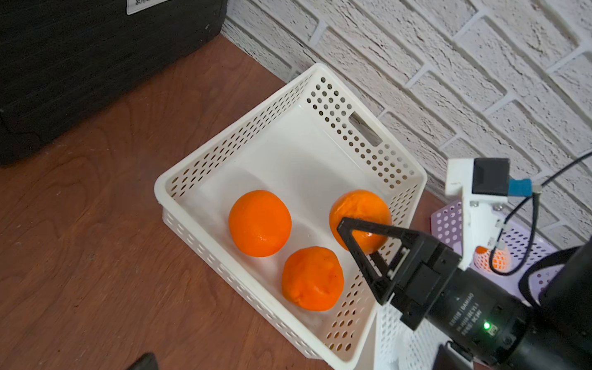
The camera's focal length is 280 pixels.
**Question:** Given 100 centimetres, is the spot at 291,128 nearer the camera than that? (yes/no)
**Answer:** Yes.

**Question:** Looking at this photo, what's the depth of the spot at 459,261? Roughly is fine.
**Answer:** 23 centimetres.

**Question:** Judging from the image, how far is the spot at 550,126 from the spot at 297,69? Roughly is fine.
**Answer:** 44 centimetres.

